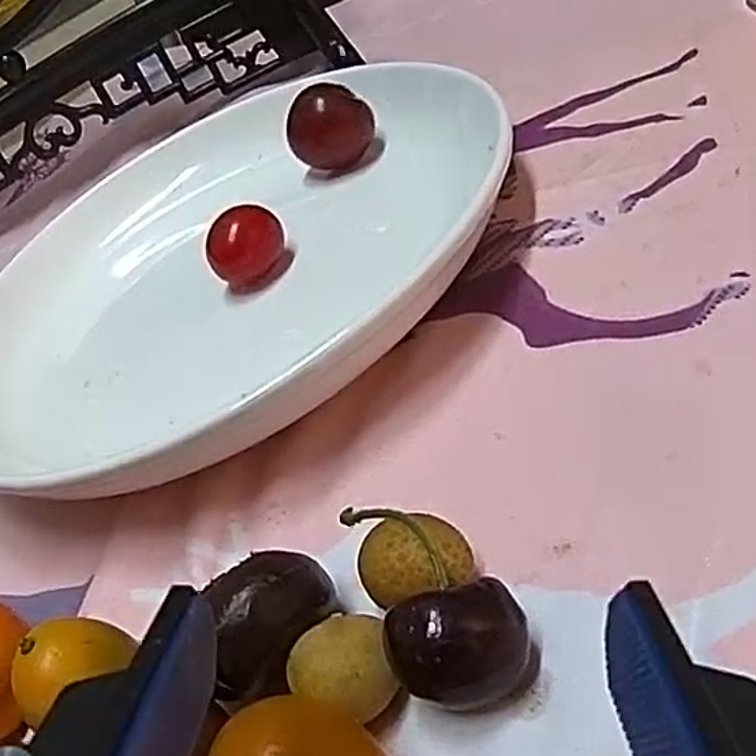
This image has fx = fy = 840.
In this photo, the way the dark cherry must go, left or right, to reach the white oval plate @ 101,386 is left.
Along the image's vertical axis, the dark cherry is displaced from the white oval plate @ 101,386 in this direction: down.
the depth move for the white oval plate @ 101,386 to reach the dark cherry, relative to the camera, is closer
